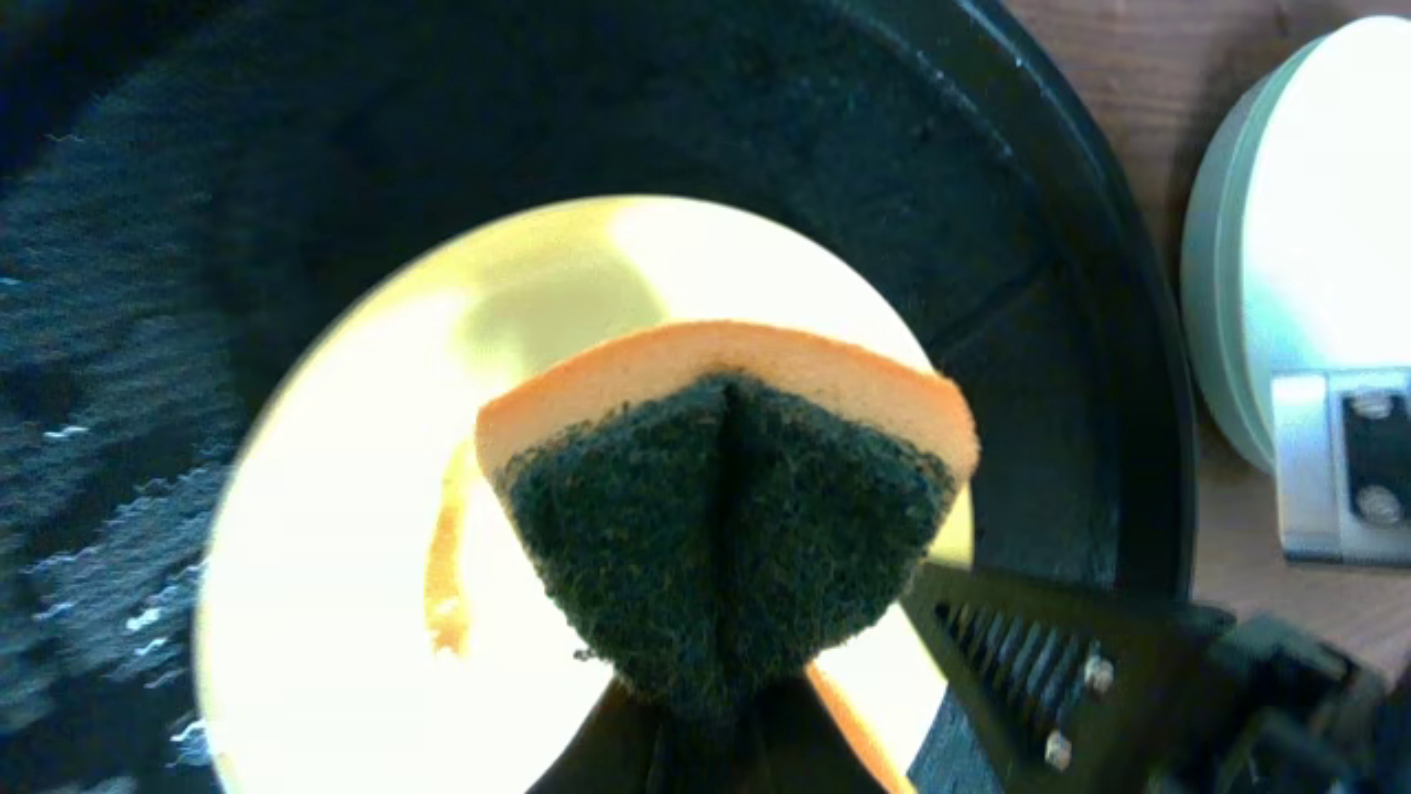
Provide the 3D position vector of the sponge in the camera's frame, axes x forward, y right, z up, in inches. 2.7, 0.1, -0.2
